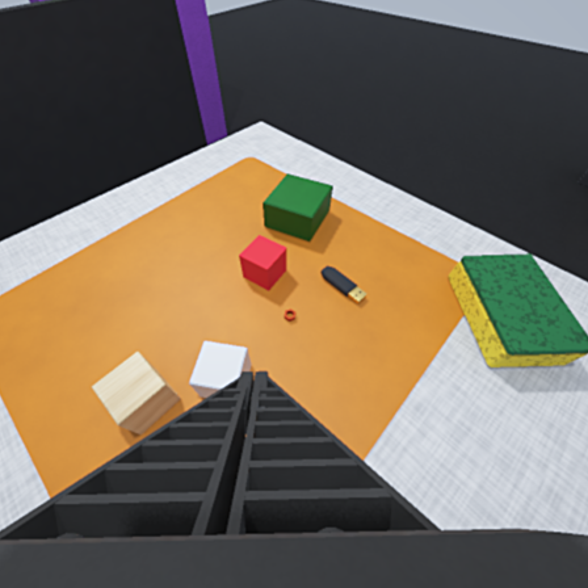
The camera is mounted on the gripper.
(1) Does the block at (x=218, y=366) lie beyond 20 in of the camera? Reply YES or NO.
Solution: NO
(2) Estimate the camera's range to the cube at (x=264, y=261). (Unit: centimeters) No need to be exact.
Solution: 25 cm
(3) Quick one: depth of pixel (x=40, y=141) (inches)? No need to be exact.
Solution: 17 in
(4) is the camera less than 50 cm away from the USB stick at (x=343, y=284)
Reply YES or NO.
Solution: YES
